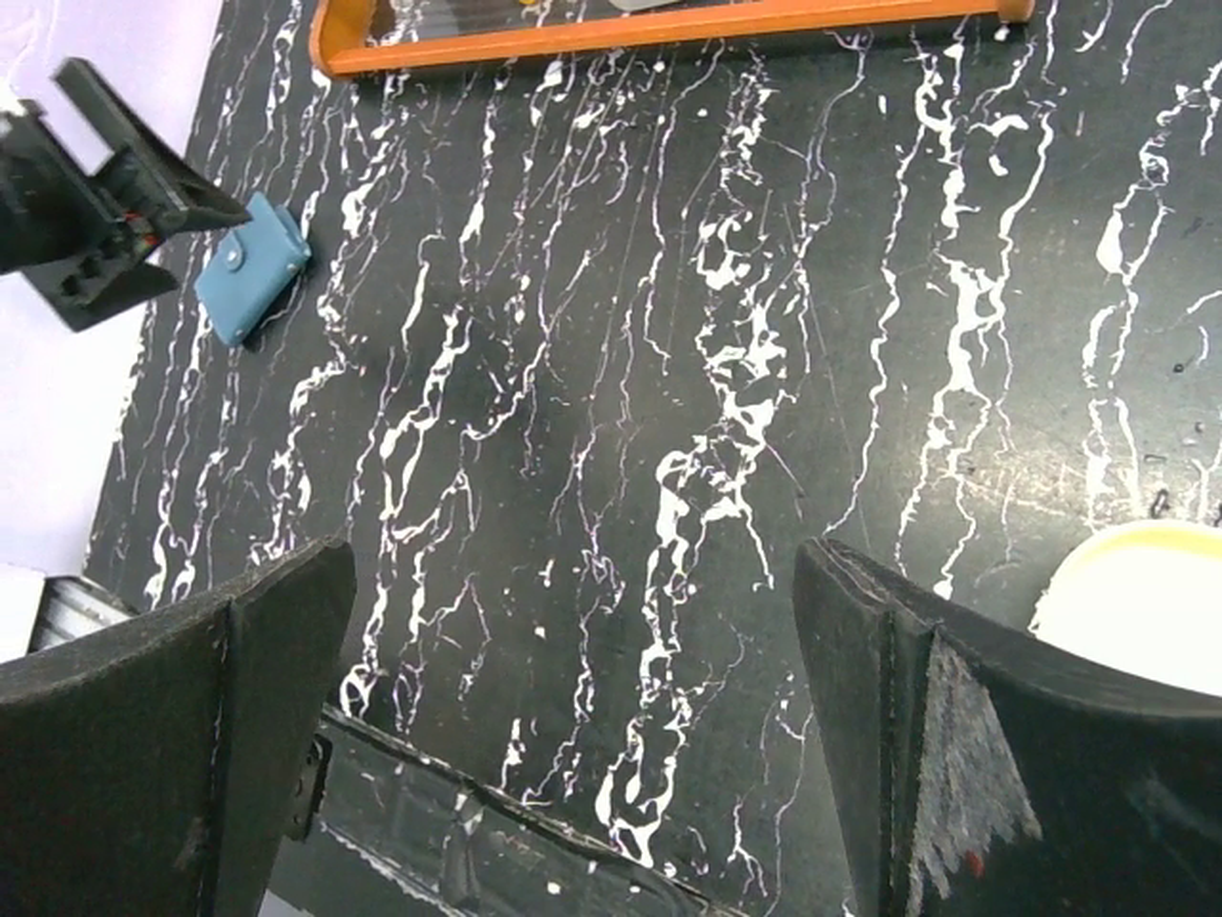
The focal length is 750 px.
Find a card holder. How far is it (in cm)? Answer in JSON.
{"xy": [252, 266], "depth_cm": 59.2}
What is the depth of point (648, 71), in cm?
45.6
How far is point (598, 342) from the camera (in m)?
0.45
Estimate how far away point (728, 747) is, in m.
0.37
